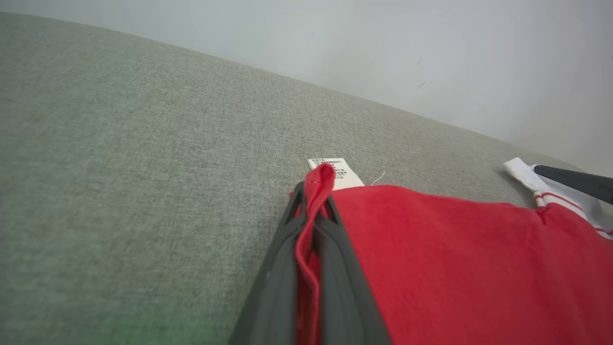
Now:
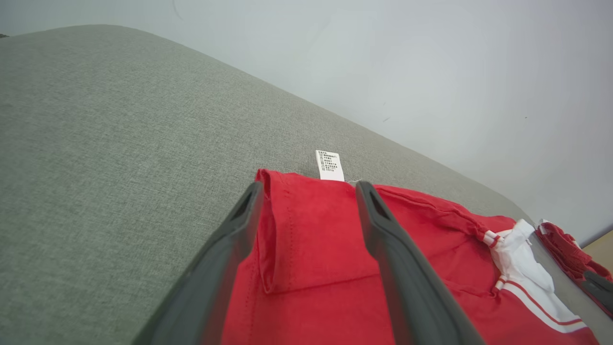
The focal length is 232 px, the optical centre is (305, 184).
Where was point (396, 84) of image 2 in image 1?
[438, 33]
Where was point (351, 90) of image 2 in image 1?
[369, 51]
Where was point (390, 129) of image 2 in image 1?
[424, 101]
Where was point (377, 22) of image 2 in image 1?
out of view
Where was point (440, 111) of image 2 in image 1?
[496, 68]
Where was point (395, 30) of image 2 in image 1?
out of view
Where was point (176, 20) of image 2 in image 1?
out of view
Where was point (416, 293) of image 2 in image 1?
on the gripper
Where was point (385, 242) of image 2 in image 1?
on the gripper
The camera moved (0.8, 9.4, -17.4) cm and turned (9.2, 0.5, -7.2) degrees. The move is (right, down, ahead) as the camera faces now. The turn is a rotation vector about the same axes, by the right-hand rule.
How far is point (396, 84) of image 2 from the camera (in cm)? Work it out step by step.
Same point in image 1: (438, 33)
Lens distortion: too large to triangulate
Depth: about 56.3 cm
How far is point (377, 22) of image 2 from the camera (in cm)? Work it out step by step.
Same point in image 1: out of view, so can't triangulate
Depth: about 47.9 cm
